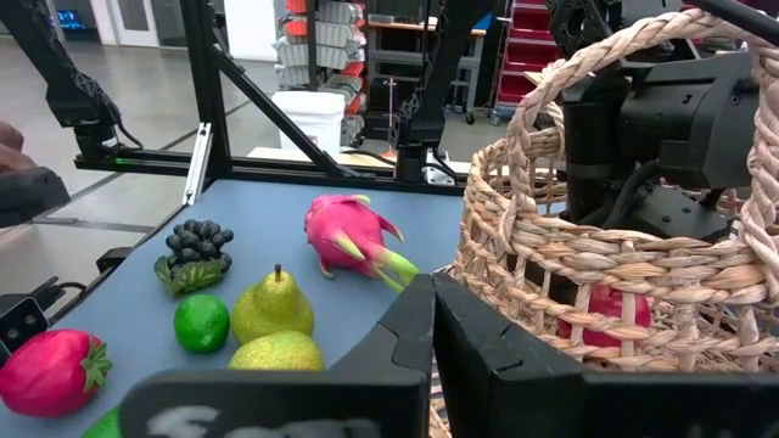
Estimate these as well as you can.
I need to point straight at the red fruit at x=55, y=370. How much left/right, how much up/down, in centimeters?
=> Left: 26.4 cm, down: 15.3 cm
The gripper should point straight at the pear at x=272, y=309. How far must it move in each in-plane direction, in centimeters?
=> Left: 11.5 cm, down: 13.8 cm
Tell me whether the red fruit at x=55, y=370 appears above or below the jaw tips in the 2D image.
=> Below
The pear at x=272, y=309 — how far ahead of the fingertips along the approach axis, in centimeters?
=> 19.9 cm
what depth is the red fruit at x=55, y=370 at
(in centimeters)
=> 29.4 cm
